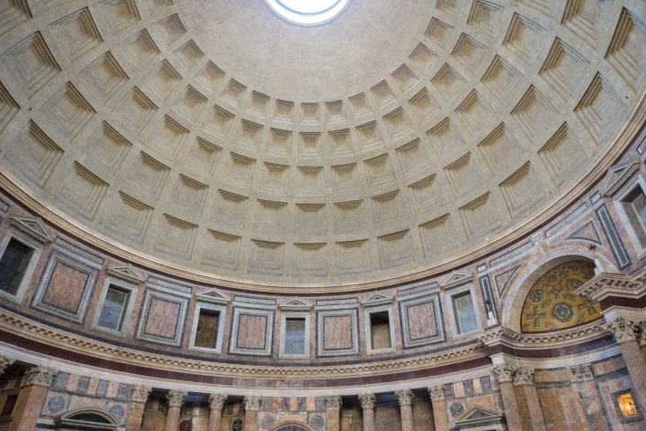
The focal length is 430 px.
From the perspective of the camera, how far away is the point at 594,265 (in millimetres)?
17429

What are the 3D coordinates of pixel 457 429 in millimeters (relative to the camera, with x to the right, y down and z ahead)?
(6112, 9683, 18921)

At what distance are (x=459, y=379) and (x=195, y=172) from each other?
1839cm

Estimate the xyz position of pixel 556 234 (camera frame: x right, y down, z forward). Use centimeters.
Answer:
(1074, 91, 1938)

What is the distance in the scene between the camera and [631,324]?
1419 cm

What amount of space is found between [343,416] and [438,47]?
2056 centimetres

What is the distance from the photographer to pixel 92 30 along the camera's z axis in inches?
846

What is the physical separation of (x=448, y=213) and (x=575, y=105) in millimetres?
8496

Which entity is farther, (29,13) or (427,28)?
(427,28)

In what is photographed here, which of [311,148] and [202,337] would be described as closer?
[202,337]

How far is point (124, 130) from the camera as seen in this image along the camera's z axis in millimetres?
23722

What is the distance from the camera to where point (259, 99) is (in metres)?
26.9

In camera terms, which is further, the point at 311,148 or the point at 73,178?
the point at 311,148

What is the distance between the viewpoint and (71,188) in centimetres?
2205

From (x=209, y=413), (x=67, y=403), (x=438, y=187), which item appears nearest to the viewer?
(x=67, y=403)

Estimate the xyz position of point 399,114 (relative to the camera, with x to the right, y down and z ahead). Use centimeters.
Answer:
(465, -607, 2633)

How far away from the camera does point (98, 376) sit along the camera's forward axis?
1927cm

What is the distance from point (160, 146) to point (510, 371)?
21.4 m

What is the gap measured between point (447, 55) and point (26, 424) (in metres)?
25.3

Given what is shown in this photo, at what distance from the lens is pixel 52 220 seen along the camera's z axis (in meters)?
20.4

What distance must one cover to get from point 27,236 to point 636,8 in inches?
994

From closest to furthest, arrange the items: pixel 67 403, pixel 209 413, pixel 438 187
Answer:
pixel 67 403 < pixel 209 413 < pixel 438 187

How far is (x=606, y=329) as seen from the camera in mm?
15883
